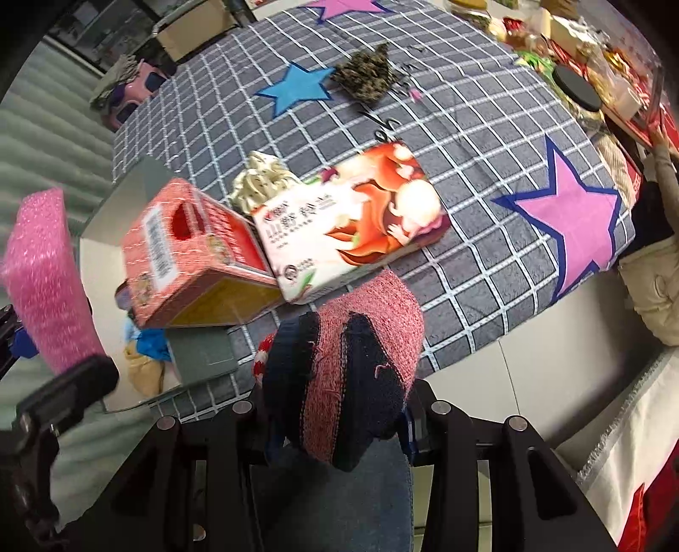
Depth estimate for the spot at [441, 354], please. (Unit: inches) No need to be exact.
9 inches.
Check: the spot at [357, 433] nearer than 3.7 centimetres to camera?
No.
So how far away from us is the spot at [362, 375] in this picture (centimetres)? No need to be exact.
7 centimetres.
